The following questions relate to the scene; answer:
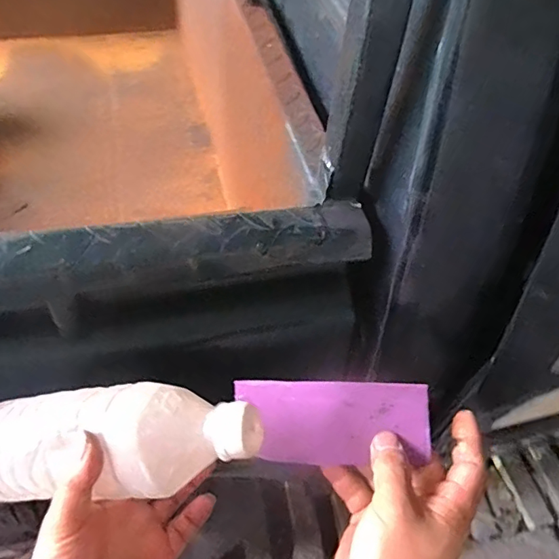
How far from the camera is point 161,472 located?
283 mm

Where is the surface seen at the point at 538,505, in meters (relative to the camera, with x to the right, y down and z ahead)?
(0.737, 0.642, 1.396)

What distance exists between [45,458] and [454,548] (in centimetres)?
25.7

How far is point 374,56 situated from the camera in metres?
0.35

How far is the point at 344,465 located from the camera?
348 millimetres

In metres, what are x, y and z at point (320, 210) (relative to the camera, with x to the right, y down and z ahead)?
(0.036, -0.060, 0.441)

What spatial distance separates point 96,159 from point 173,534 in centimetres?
99.5

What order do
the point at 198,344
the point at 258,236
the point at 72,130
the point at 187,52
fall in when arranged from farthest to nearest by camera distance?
the point at 187,52 → the point at 72,130 → the point at 198,344 → the point at 258,236

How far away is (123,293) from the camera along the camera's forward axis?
1.380ft

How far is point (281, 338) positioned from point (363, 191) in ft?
0.54

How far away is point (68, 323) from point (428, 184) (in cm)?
32.0

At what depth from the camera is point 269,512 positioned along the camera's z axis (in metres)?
1.29

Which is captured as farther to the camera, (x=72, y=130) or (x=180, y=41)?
(x=180, y=41)

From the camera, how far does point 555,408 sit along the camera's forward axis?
71.0cm

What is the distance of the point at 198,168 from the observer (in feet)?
3.76

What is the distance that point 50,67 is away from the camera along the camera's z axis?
4.571 ft

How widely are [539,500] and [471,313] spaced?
48.13 inches

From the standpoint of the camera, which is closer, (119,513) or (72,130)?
(119,513)

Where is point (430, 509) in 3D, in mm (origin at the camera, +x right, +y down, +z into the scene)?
(91, 139, 298)

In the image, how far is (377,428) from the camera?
34.8cm

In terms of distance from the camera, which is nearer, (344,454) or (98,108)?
(344,454)

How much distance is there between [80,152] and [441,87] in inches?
39.77

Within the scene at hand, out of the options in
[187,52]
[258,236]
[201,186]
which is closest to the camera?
[258,236]
